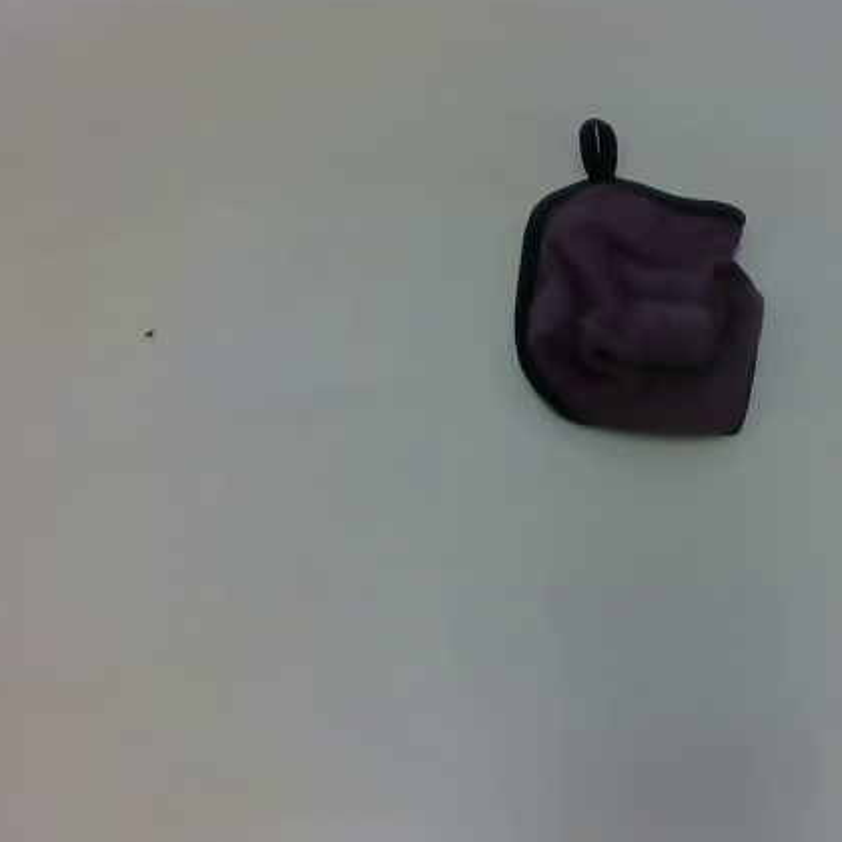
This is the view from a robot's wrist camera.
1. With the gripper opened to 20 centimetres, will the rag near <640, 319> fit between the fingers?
Yes
